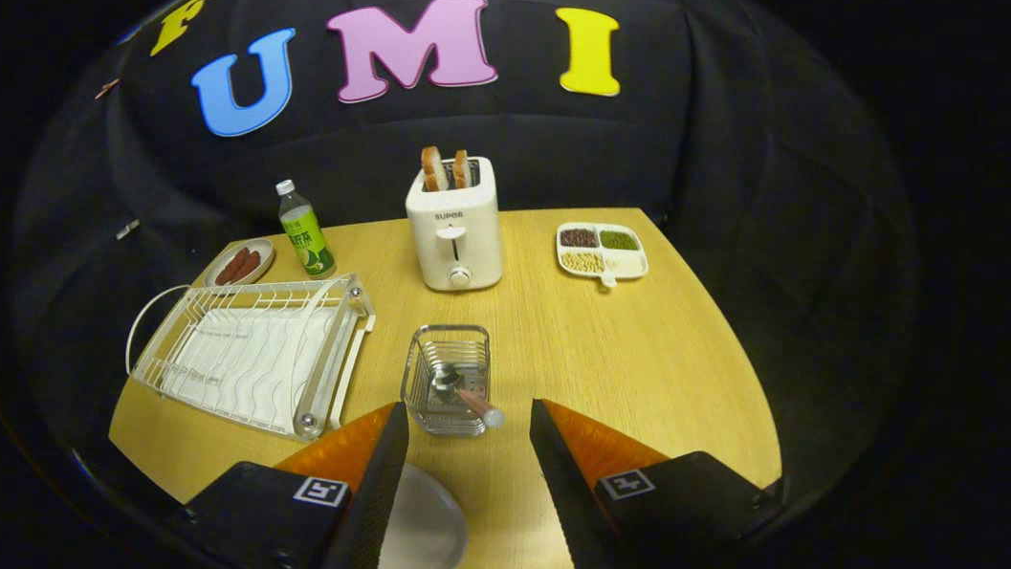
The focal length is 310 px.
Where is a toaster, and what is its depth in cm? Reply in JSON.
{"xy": [454, 215], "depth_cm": 38.2}
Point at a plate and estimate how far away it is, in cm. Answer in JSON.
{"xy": [258, 246], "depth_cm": 63.9}
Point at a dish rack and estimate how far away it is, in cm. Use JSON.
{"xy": [251, 354], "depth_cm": 38.2}
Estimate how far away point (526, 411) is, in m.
0.303
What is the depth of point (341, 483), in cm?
6.5
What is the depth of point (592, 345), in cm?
36.4
